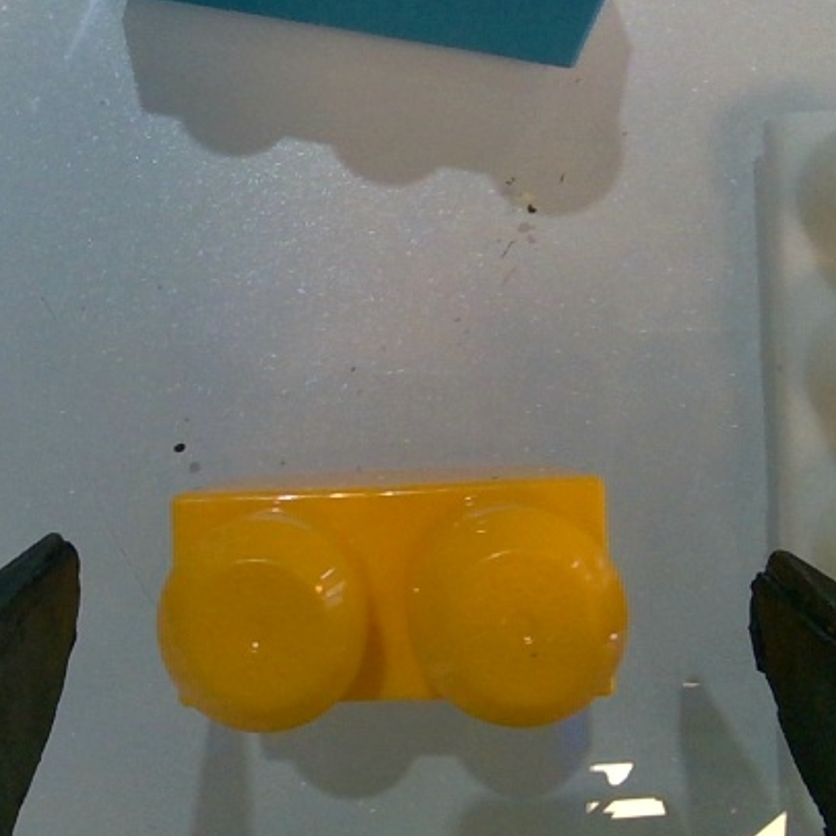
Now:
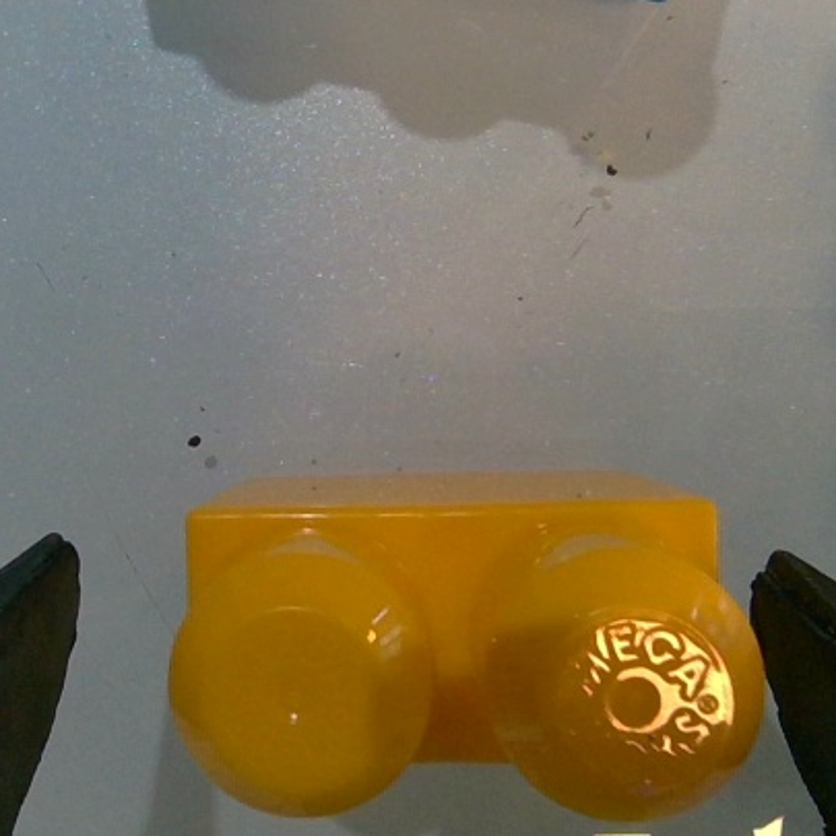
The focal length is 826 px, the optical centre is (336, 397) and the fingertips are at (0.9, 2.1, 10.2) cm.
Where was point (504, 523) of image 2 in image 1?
[432, 499]
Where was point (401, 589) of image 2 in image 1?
[346, 554]
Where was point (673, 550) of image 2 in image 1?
[567, 517]
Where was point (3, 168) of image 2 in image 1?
[11, 214]
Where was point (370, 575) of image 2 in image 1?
[320, 540]
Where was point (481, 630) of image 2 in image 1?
[410, 584]
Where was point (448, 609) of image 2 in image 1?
[385, 570]
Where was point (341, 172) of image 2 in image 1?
[304, 214]
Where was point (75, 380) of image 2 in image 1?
[75, 398]
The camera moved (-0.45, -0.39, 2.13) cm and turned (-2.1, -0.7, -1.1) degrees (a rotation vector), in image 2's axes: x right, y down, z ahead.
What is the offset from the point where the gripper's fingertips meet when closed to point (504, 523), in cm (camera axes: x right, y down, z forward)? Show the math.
Match in image 1: (432, 499)
Lens distortion: small
Corrected for the turn = (432, 499) rotated by (2.1, 0.7, 1.1) degrees = (440, 470)
Parallax in x = 440 - 504 = -64 px
Pixels from centre = 440 - 336 = 104 px
Depth = (focal length * move right - pixels from centre * move ahead) / parallax = (826 * (-0.45) - 104 * 2.13) / (-64) = (-371.7 - 221.52) / (-64) = -593.22 / (-64) = 9.3 cm
Right of the camera = (x - centre x) * depth / focal length = (504 - 336) * 9.3 / 826 = 1.9 cm
Down from the camera = (y - centre y) * depth / focal length = (523 - 397) * 9.3 / 826 = 1.4 cm
Offset = (right, down, depth) - fingertips = (1.9, 1.4, 9.3) - (0.9, 2.1, 10.2) = (1.0, -0.7, -0.9) cm
If I closed now, would that point be between the fingertips? maybe
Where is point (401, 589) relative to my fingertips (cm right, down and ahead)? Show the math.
Match in image 1: (346, 554)
Lens distortion: small
Corrected for the turn = (346, 554) rotated by (2.1, 0.7, 1.1) degrees = (353, 523)
Parallax in y = 523 - 589 = -66 px
Pixels from centre = 523 - 397 = 126 px
Depth = (focal length * move down - pixels from centre * move ahead) / parallax = (826 * (-0.39) - 126 * 2.13) / (-66) = (-322.14 - 268.38) / (-66) = -590.52 / (-66) = 8.9 cm
Right of the camera = (x - centre x) * depth / focal length = (401 - 336) * 8.9 / 826 = 0.7 cm
Down from the camera = (y - centre y) * depth / focal length = (589 - 397) * 8.9 / 826 = 2.1 cm
Offset = (right, down, depth) - fingertips = (0.7, 2.1, 8.9) - (0.9, 2.1, 10.2) = (-0.2, 0.0, -1.3) cm
If I closed now, would that point be between the fingertips? yes
